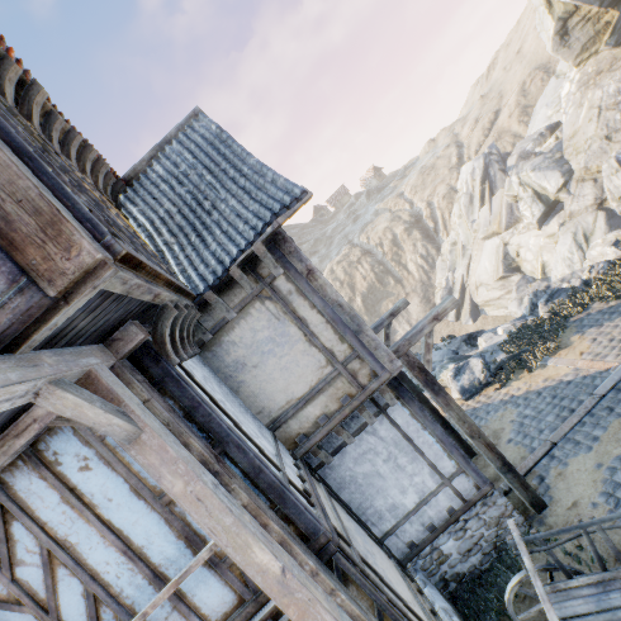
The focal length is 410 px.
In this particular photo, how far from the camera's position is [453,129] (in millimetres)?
75232

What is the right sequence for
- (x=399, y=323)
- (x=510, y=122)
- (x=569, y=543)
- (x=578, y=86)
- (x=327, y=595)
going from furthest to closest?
(x=510, y=122) > (x=399, y=323) > (x=578, y=86) > (x=569, y=543) > (x=327, y=595)

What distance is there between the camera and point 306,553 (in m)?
3.75

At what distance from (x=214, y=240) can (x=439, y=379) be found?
1064 cm

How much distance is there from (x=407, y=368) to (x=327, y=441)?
193 cm

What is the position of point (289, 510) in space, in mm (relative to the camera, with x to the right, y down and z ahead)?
(-221, 2046, 4020)

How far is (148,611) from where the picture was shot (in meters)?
3.53

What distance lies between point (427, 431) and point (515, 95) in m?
59.4

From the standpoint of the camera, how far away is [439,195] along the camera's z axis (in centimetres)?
5688

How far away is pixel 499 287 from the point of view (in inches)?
1486

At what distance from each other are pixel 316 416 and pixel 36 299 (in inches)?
201

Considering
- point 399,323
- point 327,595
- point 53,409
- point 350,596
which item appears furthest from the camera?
point 399,323

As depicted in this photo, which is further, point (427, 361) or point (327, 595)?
point (427, 361)

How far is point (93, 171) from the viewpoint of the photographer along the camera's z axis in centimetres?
667

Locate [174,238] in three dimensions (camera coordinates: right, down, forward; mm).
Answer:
(-2353, -1213, 6902)

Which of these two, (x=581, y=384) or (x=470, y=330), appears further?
(x=470, y=330)

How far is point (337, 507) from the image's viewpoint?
245 inches

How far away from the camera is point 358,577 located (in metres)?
4.10

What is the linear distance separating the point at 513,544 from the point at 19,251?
607 centimetres

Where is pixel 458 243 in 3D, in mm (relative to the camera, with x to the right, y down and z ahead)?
(16024, -7143, 46170)

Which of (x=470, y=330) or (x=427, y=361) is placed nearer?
(x=427, y=361)

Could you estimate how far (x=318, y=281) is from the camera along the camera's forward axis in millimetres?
6541

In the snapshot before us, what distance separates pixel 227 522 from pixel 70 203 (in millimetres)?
2488
